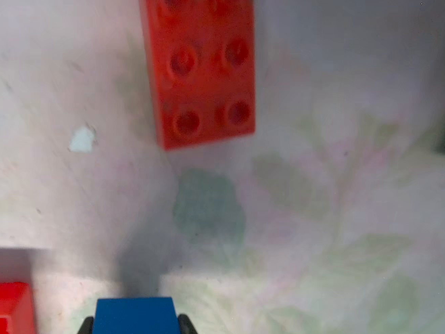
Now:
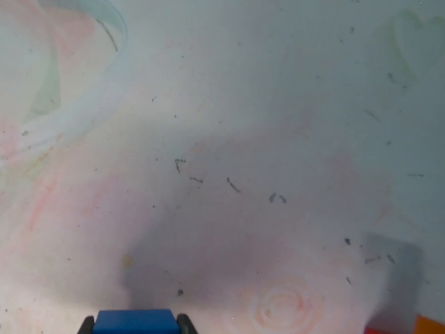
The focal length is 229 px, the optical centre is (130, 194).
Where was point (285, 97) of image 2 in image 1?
out of view
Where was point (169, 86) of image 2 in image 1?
out of view
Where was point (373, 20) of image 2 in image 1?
out of view
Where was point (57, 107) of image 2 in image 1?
out of view
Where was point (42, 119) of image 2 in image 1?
out of view
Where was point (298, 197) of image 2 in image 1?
out of view
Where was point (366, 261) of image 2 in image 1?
out of view
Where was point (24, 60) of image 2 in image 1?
out of view
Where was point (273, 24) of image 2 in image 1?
out of view
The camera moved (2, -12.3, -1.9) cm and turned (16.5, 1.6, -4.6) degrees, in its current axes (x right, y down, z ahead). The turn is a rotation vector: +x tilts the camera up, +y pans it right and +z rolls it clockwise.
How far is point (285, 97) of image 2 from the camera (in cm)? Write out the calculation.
Match in image 1: out of view, so can't triangulate
Estimated depth ~ 11.7 cm
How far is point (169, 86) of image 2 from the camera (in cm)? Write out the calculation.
Match in image 1: out of view, so can't triangulate
Estimated depth ~ 11.5 cm
